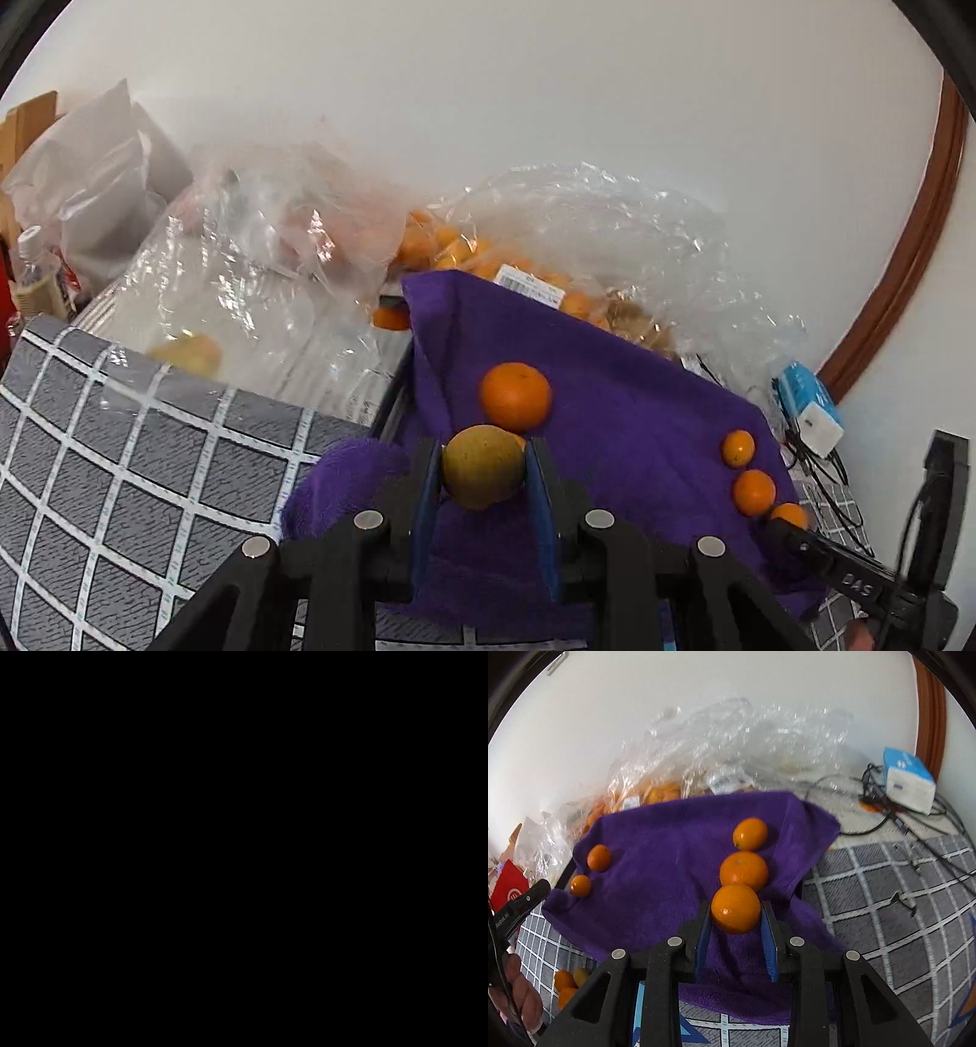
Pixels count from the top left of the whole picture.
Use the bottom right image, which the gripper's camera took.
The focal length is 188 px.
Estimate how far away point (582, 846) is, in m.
0.23
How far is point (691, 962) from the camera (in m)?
0.07
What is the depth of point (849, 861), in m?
0.16
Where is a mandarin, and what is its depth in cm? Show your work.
Position in the image: (735, 909)
Opposite edges: (710, 909), (760, 909)
Size in pixels = 760 - 710 = 50 px
Real size ~ 2.9 cm
Distance = focal length * real size / size in pixels = 188 * 2.9 / 50 = 10.9 cm
